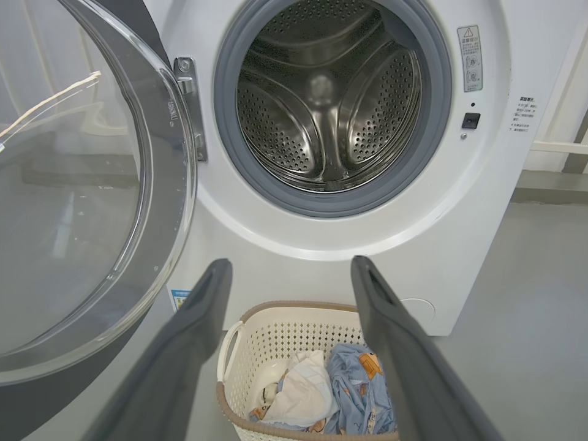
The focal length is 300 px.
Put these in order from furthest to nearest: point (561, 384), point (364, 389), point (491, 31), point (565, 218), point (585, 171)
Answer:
point (585, 171)
point (565, 218)
point (561, 384)
point (364, 389)
point (491, 31)

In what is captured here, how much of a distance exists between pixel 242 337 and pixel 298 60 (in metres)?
0.566

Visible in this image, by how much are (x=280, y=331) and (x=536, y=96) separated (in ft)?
1.757

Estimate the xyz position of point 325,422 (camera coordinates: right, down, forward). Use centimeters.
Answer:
(4.6, 29.3, 44.0)

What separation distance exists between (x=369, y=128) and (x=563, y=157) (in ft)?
4.131

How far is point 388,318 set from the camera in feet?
0.271

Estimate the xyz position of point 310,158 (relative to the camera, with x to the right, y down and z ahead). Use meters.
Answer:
(0.042, -0.155, 0.775)

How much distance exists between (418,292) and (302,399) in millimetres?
274

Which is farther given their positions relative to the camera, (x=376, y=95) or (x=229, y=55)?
(x=376, y=95)

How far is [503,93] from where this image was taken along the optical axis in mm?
383

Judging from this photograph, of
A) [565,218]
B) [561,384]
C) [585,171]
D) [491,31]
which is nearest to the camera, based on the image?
[491,31]

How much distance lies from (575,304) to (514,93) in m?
0.666

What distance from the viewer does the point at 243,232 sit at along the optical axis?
0.504m

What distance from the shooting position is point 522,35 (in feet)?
1.124

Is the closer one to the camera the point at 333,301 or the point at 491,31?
the point at 491,31

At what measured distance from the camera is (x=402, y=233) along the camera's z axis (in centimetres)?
50.4

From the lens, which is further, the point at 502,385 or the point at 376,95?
the point at 376,95

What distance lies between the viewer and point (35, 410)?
0.227 m

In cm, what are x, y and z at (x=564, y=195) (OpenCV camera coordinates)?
(114.3, -10.6, 123.0)

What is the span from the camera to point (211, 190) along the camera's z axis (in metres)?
0.473

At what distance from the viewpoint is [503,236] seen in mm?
1000

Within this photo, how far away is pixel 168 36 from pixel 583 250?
127.0 centimetres

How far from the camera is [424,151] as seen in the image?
0.439 meters
